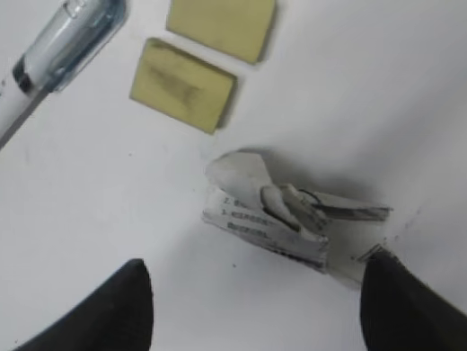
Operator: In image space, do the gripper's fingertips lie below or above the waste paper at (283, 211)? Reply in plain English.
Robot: In the picture, the gripper's fingertips are below the waste paper at (283, 211).
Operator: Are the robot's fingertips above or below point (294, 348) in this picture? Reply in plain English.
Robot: The robot's fingertips appear above point (294, 348) in the picture.
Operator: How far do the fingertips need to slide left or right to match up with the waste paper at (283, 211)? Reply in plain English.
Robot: The lateral move that lines the hand up with the waste paper at (283, 211) is 0.8 cm to the right.
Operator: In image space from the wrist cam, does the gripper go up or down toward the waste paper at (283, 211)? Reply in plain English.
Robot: Seen from the hand camera, aiming at the waste paper at (283, 211) calls for a shift up.
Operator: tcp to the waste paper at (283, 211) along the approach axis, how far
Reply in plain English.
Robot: The gripper's remaining advance to be level with the waste paper at (283, 211) is 2.6 cm.
